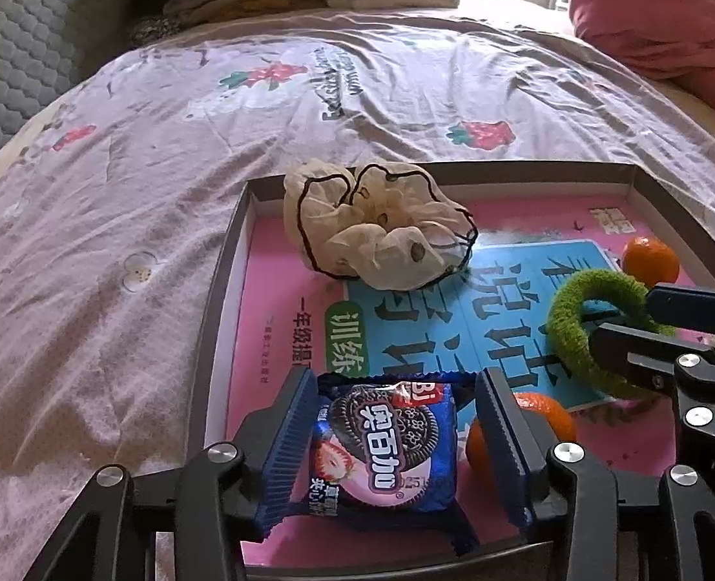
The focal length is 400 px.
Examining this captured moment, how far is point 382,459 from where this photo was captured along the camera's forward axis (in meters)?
0.126

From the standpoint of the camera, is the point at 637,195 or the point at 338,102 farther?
the point at 338,102

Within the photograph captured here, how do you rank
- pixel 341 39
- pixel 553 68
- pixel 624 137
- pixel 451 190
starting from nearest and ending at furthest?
pixel 451 190 → pixel 624 137 → pixel 553 68 → pixel 341 39

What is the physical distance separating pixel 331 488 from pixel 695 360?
11.9 centimetres

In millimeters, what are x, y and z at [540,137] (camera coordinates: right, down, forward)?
(175, -149, 338)

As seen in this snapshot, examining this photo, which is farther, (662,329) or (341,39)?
(341,39)

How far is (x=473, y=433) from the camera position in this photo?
0.430 ft

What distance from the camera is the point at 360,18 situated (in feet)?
2.104

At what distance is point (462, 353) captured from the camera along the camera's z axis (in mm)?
182

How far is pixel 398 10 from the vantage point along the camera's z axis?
867 mm

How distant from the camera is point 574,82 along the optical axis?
0.426 m

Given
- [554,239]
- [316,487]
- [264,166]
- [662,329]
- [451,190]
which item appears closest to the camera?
[316,487]

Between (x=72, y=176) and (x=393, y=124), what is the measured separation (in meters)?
0.334

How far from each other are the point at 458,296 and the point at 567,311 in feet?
0.193

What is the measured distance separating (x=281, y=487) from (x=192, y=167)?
29.8cm

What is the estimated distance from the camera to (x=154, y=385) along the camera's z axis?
17.8 centimetres

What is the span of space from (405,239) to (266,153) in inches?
7.41

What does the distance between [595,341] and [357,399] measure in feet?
0.302

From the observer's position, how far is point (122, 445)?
158 mm

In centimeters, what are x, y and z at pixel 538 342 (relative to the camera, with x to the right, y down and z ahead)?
(8.9, 2.7, 18.2)

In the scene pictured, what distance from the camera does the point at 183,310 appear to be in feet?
0.692

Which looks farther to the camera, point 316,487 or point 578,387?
point 578,387

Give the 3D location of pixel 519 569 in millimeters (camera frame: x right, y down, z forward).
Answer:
(57, 107, 114)
